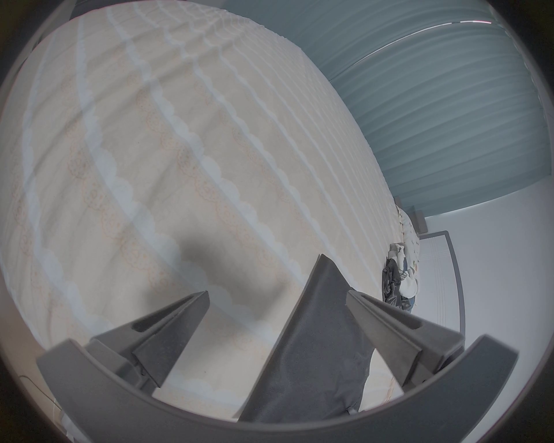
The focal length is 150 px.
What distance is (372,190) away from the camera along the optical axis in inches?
21.95

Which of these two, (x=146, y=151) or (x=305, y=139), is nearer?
(x=146, y=151)

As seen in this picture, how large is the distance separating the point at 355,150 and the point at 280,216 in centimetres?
56.2

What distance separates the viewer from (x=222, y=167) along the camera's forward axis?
13.8 centimetres

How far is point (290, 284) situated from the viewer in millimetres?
163

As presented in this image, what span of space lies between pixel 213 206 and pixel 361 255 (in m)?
0.34

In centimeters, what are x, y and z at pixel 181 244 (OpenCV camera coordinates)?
(-7.2, 1.7, 10.1)

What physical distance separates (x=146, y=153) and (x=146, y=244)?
0.07m

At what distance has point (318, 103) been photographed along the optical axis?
1.294 ft

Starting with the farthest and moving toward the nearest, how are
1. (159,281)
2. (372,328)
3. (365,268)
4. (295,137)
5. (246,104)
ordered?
(365,268), (295,137), (246,104), (159,281), (372,328)

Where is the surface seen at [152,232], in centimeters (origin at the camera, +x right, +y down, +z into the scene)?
(-8.9, 0.8, 8.8)

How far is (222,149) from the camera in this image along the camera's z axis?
142 mm

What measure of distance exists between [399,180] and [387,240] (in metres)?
1.14

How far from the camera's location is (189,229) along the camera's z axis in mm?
108

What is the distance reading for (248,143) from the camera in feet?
0.55

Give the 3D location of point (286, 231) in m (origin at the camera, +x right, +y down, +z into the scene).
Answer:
(0.012, 0.012, 0.178)

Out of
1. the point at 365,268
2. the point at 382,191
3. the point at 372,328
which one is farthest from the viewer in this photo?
the point at 382,191

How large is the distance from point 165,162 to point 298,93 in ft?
1.25

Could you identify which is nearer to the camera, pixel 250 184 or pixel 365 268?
pixel 250 184

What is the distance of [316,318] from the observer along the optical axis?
0.520 feet

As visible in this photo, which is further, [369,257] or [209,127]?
[369,257]

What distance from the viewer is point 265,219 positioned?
0.16m

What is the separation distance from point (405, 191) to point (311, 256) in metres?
1.74
